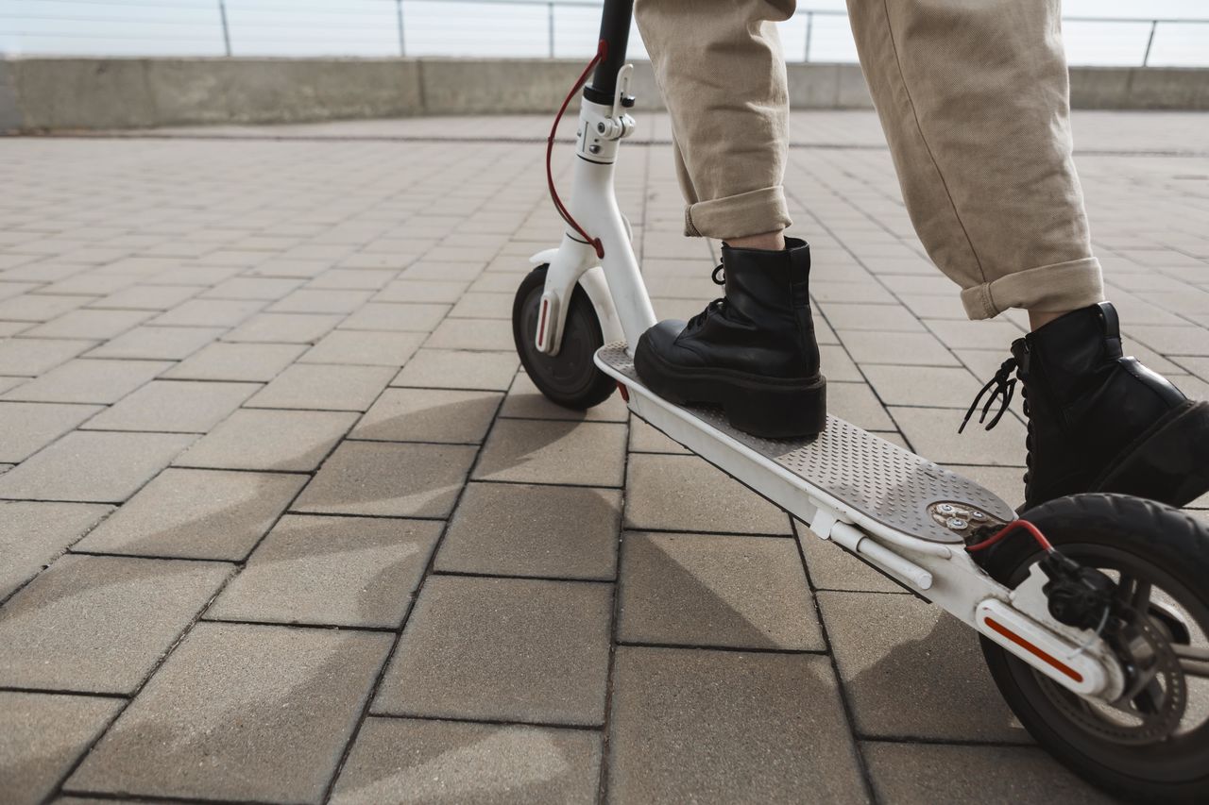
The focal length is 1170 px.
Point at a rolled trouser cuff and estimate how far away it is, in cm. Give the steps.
Position in the image: (1039, 289)
Opposite edges: (962, 302), (1103, 278)
Apparent size = √((1103 - 962)² + (302 - 278)²) = 143 px
Real size ≈ 12.6 cm
Distance = focal length × real size / apparent size = 1170 × 12.6 / 143 = 103.1 cm
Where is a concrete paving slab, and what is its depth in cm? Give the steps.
Position in the image: (503, 653)
Opposite edges: (392, 662), (607, 644)
Apparent size = √((607 - 392)² + (662 - 644)²) = 216 px
Real size ≈ 20.7 cm
Distance = focal length × real size / apparent size = 1170 × 20.7 / 216 = 112.1 cm
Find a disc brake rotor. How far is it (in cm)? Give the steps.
Position in the image: (1139, 695)
Opposite edges: (1084, 729), (1178, 657)
Apparent size = √((1178 - 1084)² + (729 - 657)²) = 118 px
Real size ≈ 9.3 cm
Distance = focal length × real size / apparent size = 1170 × 9.3 / 118 = 92.2 cm
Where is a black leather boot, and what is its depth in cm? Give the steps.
Position in the image: (745, 347)
Opposite edges: (713, 403), (806, 243)
Apparent size = √((806 - 713)² + (403 - 243)²) = 185 px
Real size ≈ 19.0 cm
Distance = focal length × real size / apparent size = 1170 × 19.0 / 185 = 120.2 cm
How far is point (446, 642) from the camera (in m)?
1.13
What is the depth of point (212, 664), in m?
1.10
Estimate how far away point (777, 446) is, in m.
1.21
